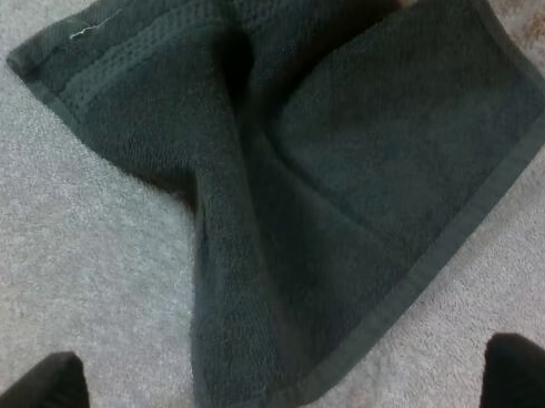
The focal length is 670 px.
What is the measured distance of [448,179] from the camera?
0.375 m

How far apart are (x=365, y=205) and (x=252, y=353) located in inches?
4.00

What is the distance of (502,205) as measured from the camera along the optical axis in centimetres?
37.9

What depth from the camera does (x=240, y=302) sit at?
333 millimetres

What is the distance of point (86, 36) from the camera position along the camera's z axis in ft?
1.286

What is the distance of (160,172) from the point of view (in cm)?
36.1

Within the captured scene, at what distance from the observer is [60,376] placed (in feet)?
0.295

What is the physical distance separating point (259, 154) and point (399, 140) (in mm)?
79

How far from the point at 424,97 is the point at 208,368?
195mm

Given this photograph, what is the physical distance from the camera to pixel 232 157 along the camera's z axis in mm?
358

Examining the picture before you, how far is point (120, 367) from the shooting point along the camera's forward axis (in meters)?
0.331

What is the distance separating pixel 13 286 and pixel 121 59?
137 mm

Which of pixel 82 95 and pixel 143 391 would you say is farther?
pixel 82 95

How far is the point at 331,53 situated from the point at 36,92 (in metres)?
0.168

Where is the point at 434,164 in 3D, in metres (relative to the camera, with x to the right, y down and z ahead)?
(0.089, -0.022, 0.378)

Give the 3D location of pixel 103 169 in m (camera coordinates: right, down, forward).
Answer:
(-0.092, -0.019, 0.368)

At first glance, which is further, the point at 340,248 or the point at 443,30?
the point at 443,30

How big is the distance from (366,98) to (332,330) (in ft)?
0.434

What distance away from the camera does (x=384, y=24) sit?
1.291 ft

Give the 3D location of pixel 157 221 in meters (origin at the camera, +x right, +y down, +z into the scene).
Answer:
(-0.062, 0.009, 0.360)

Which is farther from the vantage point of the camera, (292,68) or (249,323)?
(292,68)
